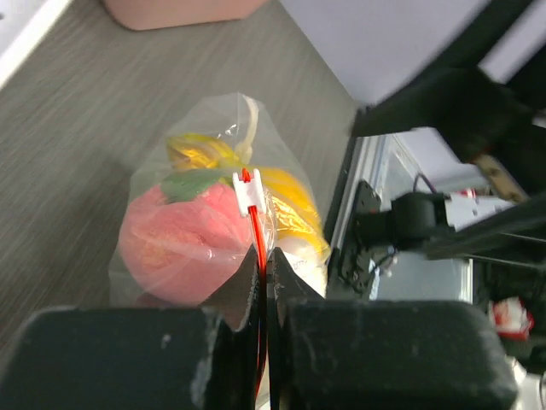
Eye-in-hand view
[request] depth from camera for the spot at (154, 28)
No need to be exact.
[reply] 38 cm
[request] depth from camera for the spot at (83, 161)
No need to be exact.
[reply] 30 cm
[request] depth from camera for the spot at (525, 99)
No need to be exact.
[reply] 20 cm
[request] depth from camera for the spot at (492, 288)
No need to be exact.
[reply] 335 cm
[request] depth from camera for the spot at (371, 207)
No need to be exact.
[reply] 62 cm
[request] depth from camera for the spot at (389, 375)
No need to be exact.
[reply] 3 cm
[request] How far is the spot at (154, 28) away from the spot at (371, 207)? No need to be exact.
[reply] 44 cm
